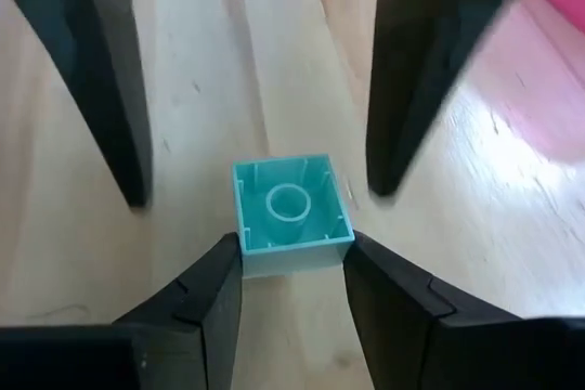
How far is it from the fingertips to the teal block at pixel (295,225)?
13 mm.
